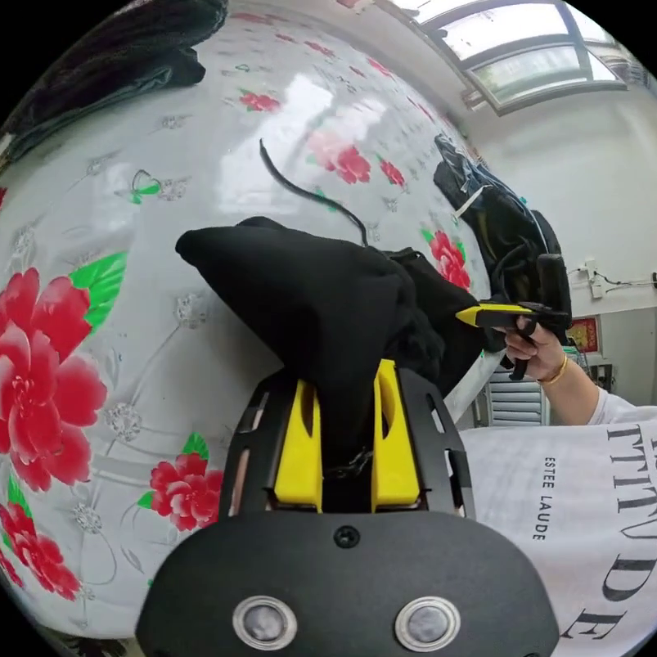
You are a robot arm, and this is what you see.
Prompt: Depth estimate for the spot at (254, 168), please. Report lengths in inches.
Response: Maybe 11.0 in.

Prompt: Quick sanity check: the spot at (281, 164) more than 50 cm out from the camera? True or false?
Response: False.

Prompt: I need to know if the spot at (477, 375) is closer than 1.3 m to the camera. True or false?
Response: True.

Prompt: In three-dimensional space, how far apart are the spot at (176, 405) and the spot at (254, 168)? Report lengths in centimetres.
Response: That's roughly 31.0 cm.

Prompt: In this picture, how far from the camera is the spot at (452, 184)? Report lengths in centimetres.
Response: Maybe 70.0 cm.

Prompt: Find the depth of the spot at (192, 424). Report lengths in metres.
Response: Its depth is about 0.186 m.

